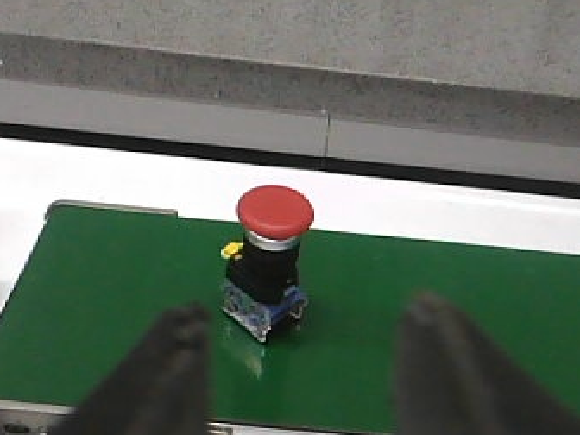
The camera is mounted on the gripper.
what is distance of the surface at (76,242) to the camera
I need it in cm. ~49.2 centimeters
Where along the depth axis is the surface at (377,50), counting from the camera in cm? ~65.4 centimeters
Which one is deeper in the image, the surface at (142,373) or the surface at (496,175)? the surface at (496,175)
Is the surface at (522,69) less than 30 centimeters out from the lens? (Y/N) N
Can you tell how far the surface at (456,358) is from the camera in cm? ~9.5 centimeters
